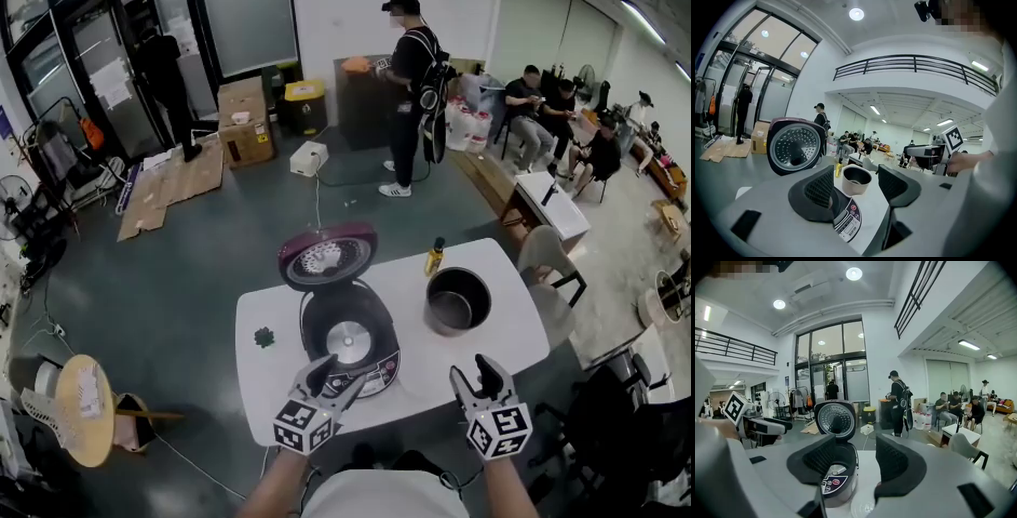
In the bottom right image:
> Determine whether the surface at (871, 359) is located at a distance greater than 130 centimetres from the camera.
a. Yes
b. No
a.
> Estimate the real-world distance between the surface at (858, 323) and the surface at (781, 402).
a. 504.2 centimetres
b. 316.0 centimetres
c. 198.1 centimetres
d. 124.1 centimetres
a.
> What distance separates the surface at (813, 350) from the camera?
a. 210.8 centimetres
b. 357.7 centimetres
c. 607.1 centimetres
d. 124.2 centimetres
b.
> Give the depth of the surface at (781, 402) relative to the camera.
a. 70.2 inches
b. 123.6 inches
b.
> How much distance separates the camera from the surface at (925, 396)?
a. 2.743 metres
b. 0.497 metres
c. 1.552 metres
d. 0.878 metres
a.
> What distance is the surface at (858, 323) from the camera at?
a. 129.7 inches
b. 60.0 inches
a.
